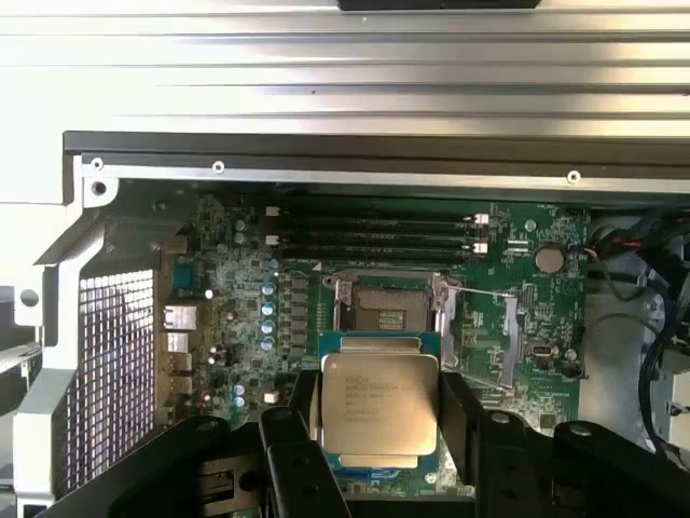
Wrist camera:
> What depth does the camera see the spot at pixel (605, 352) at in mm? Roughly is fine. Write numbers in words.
Three hundred nineteen millimetres
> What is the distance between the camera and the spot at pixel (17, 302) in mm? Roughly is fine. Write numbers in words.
One hundred ninety-two millimetres
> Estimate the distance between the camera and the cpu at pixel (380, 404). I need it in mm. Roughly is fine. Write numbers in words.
One hundred thirty-nine millimetres
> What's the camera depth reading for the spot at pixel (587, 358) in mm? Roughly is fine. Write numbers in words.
Three hundred twenty millimetres
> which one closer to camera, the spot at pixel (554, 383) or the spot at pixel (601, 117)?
The spot at pixel (601, 117)
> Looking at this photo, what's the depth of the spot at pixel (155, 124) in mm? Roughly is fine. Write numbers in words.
One hundred seventy-one millimetres
